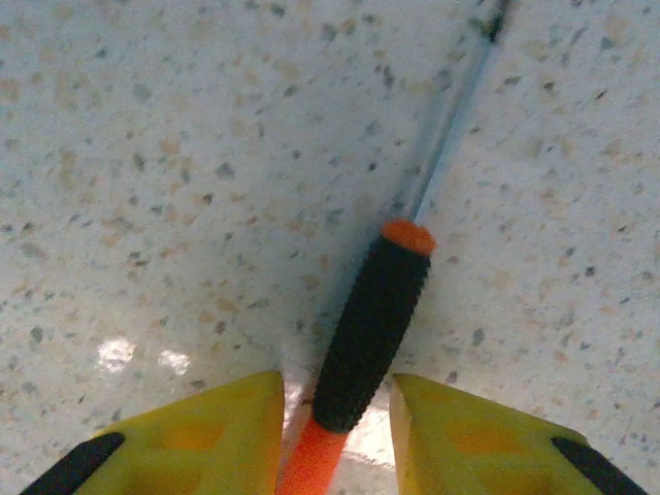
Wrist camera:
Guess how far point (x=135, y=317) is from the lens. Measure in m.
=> around 0.087 metres
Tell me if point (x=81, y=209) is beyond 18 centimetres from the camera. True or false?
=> false
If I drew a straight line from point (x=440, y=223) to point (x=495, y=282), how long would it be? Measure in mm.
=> around 19 millimetres
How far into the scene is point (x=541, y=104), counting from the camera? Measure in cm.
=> around 8.0 centimetres
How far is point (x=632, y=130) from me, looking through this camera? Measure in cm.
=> around 8.3 centimetres
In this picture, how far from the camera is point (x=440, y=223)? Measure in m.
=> around 0.086 metres
